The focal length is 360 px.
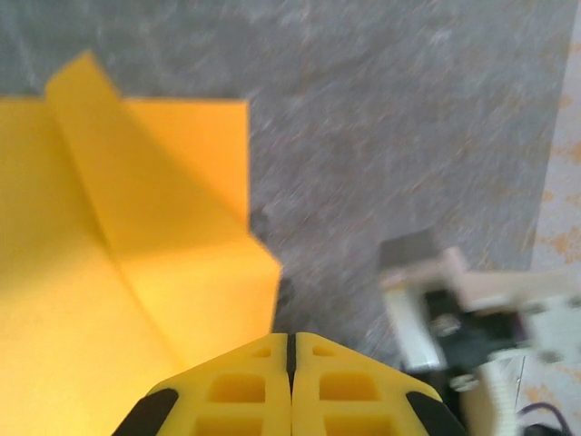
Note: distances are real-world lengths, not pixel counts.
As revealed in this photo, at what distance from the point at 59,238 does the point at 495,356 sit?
0.444 ft

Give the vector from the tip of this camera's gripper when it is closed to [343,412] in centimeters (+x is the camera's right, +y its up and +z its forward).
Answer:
(0.8, 0.3, -3.6)

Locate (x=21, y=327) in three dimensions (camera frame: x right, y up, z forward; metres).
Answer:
(-0.078, -0.032, 0.105)

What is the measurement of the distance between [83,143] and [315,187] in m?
0.11

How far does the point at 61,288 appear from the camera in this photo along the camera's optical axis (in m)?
0.11

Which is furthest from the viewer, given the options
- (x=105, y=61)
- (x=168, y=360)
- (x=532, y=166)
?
(x=532, y=166)

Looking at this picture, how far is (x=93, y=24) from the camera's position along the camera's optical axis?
0.337 ft

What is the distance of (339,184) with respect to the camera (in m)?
0.19

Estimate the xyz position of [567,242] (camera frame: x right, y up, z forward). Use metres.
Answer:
(0.428, -0.037, 0.537)

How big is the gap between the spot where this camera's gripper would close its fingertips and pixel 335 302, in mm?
120

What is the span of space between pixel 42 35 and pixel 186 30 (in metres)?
0.04

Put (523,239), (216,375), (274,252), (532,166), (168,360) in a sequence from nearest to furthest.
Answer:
1. (216,375)
2. (168,360)
3. (274,252)
4. (532,166)
5. (523,239)

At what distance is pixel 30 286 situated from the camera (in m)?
0.10

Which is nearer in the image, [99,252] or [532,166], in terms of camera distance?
[99,252]

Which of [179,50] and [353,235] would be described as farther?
[353,235]

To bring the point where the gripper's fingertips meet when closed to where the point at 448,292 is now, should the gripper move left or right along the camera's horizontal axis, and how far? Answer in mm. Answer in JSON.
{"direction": "right", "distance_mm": 47}

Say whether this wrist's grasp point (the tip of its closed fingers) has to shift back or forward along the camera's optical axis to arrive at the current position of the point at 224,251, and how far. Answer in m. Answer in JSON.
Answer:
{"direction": "forward", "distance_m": 0.048}

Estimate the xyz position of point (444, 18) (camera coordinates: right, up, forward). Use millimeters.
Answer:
(104, 132, 233)

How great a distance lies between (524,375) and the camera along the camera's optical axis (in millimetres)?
620

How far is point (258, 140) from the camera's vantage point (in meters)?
0.15

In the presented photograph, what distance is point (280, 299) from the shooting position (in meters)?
0.18

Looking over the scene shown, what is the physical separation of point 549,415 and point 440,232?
549mm

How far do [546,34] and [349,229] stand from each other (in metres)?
0.36

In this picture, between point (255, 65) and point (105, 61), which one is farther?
point (255, 65)

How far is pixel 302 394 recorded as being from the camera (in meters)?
0.06

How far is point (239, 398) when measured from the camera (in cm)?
7.3

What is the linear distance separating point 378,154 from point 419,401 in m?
0.17
